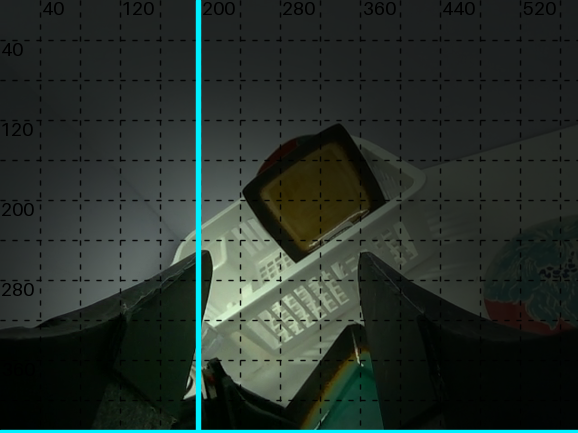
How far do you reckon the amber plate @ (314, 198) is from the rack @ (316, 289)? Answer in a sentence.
The segment joining the amber plate @ (314, 198) and the rack @ (316, 289) has a length of 16.2 cm.

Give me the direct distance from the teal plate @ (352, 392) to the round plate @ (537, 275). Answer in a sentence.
The direct distance between the teal plate @ (352, 392) and the round plate @ (537, 275) works out to 26.3 cm.

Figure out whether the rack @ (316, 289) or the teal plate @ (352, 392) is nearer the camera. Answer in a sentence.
Weighing the teal plate @ (352, 392) against the rack @ (316, 289) for camera distance, the nearer is the teal plate.

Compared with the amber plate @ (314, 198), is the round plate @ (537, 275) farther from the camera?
no

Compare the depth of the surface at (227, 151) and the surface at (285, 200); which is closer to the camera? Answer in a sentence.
Of the surface at (227, 151) and the surface at (285, 200), the lower depth value goes to the surface at (285, 200).

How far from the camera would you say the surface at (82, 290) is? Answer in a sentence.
The image puts the surface at (82, 290) at a depth of 87.5 cm.

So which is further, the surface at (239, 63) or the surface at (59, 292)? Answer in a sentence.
Of the two, the surface at (239, 63) and the surface at (59, 292), the farther is the surface at (59, 292).

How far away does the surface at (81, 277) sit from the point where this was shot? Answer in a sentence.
The camera depth at the surface at (81, 277) is 88.0 cm.

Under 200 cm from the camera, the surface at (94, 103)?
yes

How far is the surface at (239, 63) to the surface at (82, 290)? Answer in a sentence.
The distance from the surface at (239, 63) to the surface at (82, 290) is 66.9 cm.

